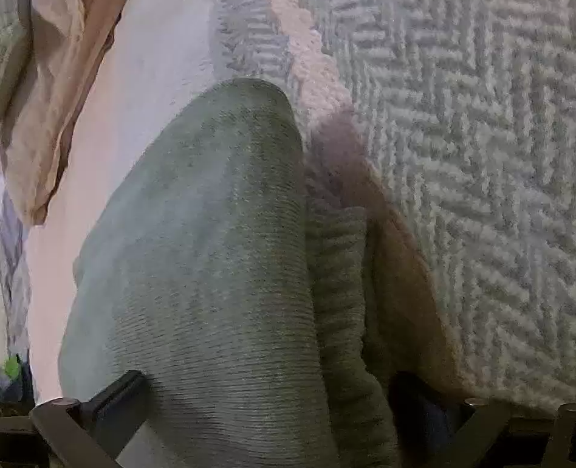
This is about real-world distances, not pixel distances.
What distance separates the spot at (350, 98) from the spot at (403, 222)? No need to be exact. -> 2 in
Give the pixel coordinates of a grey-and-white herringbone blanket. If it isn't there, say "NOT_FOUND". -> (545, 124)
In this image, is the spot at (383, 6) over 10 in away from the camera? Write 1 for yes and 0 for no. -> 0
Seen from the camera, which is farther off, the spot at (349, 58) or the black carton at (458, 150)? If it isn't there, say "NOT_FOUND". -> NOT_FOUND
